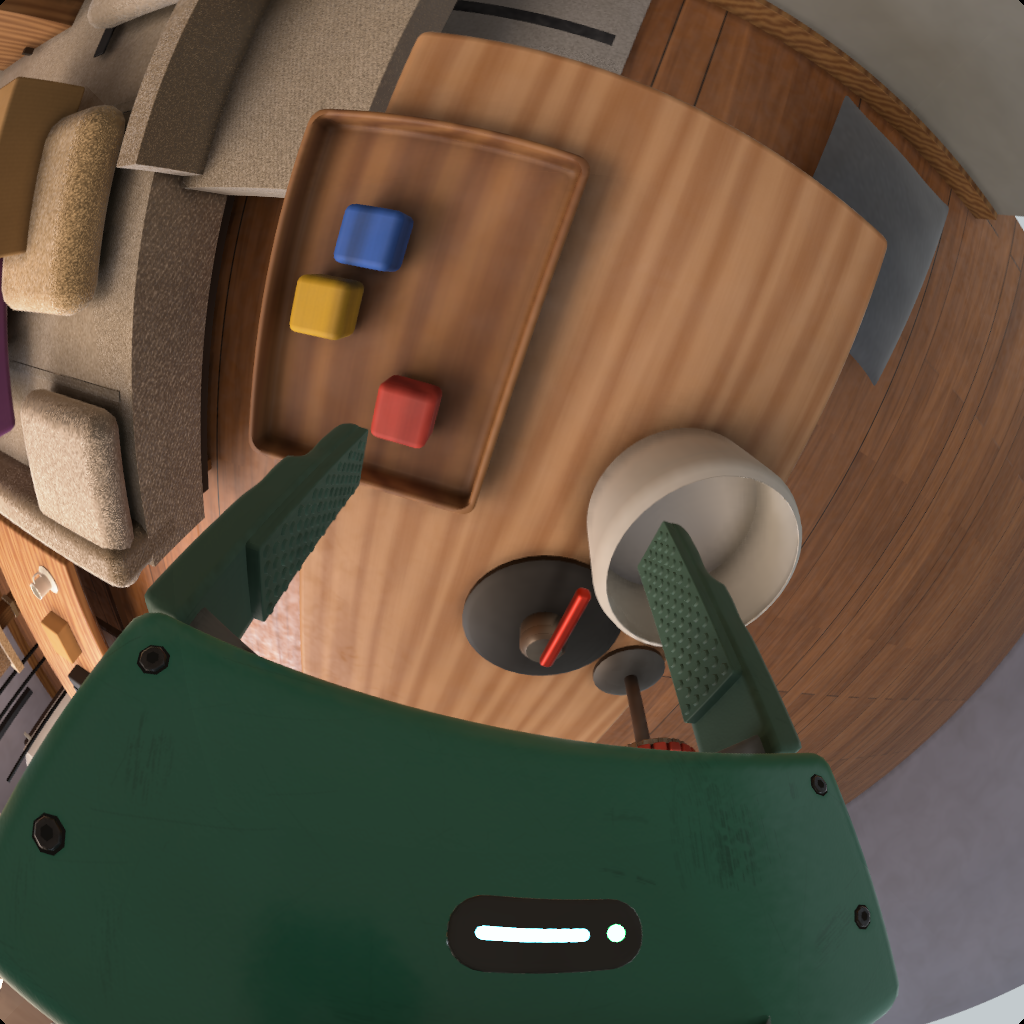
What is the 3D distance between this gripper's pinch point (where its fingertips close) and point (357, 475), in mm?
53

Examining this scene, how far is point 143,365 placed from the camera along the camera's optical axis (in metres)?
0.75

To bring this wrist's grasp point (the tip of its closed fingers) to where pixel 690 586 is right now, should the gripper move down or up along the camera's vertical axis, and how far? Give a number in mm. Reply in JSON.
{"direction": "down", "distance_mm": 25}

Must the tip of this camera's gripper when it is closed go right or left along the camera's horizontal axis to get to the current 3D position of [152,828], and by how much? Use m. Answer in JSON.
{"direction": "left", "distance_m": 0.032}

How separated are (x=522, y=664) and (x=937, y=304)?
186.2 centimetres

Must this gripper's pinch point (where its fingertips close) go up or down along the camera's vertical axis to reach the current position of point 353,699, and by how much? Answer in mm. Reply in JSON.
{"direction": "down", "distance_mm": 24}

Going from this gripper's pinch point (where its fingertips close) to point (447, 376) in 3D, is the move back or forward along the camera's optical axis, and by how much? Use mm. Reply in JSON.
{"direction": "forward", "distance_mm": 253}

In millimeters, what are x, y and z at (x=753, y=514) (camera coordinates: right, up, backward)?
(288, -3, -463)

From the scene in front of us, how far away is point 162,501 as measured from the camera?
0.99 m

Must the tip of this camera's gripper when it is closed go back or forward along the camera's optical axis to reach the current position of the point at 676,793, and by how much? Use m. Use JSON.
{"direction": "back", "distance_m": 0.103}

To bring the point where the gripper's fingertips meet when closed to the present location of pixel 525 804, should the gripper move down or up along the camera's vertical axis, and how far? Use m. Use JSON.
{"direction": "down", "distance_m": 0.034}

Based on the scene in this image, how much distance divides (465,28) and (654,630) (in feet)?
4.86

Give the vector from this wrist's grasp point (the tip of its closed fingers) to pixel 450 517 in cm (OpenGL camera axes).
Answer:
(-6.9, -0.9, -33.7)

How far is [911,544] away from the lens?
141.8 cm

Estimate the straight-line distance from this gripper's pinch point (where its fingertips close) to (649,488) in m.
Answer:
0.23

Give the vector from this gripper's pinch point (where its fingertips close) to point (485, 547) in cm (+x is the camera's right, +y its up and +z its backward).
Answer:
(-3.1, -4.4, -35.6)

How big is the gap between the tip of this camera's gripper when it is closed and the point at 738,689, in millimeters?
91

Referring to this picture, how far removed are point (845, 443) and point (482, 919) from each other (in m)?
1.71

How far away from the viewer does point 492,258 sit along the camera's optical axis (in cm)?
34.3

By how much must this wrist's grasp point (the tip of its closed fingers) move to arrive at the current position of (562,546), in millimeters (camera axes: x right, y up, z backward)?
(58, -43, -352)
